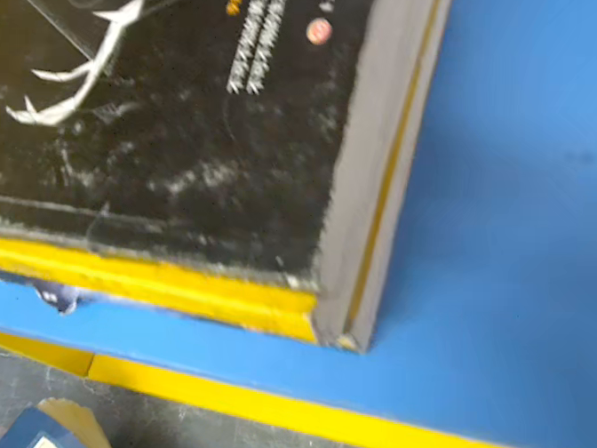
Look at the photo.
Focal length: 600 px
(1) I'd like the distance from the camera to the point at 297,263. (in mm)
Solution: 142 mm
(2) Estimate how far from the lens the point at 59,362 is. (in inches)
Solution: 14.5 in
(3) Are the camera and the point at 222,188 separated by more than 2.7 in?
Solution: yep
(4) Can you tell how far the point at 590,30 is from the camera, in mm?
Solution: 214 mm
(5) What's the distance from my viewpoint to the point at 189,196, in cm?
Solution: 15.8 cm
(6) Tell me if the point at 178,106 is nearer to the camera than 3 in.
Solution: nope
